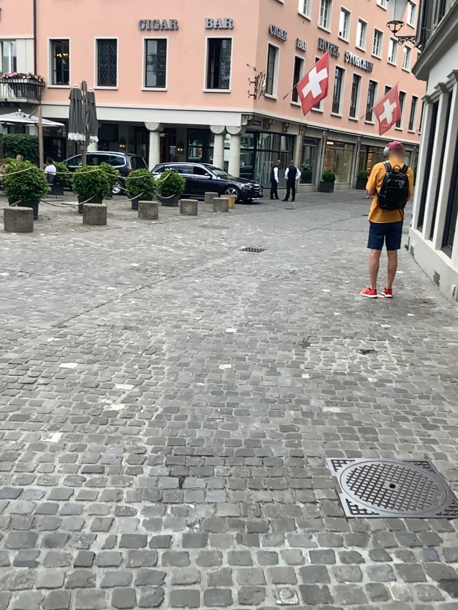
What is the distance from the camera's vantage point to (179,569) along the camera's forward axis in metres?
2.18

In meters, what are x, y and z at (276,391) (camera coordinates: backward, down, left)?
(-3.91, 0.54, -0.29)

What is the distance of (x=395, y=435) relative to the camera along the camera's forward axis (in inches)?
131

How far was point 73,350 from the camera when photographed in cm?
445

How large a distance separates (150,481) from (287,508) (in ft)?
2.05

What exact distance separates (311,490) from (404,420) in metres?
1.02

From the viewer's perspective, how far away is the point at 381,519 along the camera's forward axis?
2521 mm

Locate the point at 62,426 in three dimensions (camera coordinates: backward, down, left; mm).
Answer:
(-3294, 641, 879)

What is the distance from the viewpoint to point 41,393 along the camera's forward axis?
12.2ft

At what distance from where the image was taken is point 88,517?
97.7 inches

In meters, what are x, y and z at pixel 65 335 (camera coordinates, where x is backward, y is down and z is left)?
(-4.73, 0.23, 1.24)

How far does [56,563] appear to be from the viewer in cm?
219

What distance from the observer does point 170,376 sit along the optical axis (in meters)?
4.10

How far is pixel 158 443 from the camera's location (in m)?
3.14
